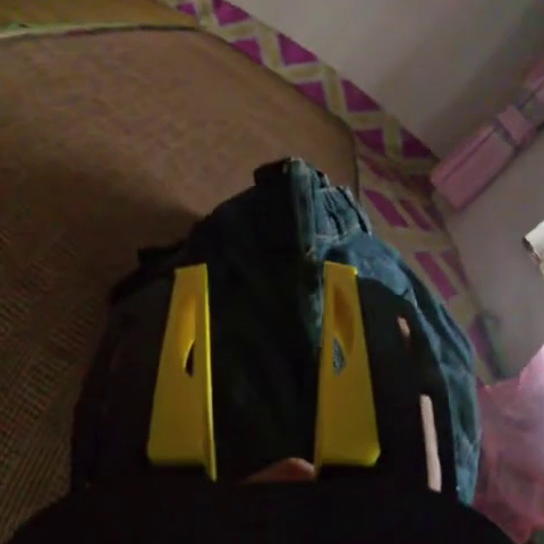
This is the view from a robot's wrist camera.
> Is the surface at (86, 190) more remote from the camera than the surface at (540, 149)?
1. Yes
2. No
2.
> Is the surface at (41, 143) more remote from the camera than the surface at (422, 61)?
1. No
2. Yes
1.
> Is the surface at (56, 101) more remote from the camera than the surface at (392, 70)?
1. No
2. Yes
1.
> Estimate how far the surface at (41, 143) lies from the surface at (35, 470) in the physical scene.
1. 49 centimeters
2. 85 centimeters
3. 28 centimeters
1.
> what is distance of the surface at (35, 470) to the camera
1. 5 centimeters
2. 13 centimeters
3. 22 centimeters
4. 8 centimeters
3.
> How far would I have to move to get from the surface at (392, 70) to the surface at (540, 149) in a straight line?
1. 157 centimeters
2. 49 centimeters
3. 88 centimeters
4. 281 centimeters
3.
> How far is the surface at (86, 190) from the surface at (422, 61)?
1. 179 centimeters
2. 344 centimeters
1.
